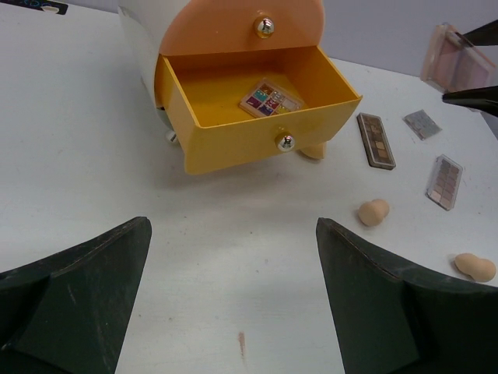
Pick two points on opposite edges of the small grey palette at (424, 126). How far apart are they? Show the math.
Actual size ~ 6.7 cm
Endpoints: (412, 113), (432, 135)
Apparent size = sqrt((432 - 412)**2 + (135 - 113)**2) = 30 px
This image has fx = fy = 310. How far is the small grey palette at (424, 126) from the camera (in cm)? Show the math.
Depth = focal length * actual size / apparent size = 310 * 6.7 / 30 = 69.2 cm
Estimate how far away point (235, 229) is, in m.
0.43
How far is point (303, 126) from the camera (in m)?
0.36
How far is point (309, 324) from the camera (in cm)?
39.1
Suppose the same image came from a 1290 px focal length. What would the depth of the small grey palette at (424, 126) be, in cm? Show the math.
Depth = focal length * actual size / apparent size = 1290 * 6.7 / 30 = 288.1 cm
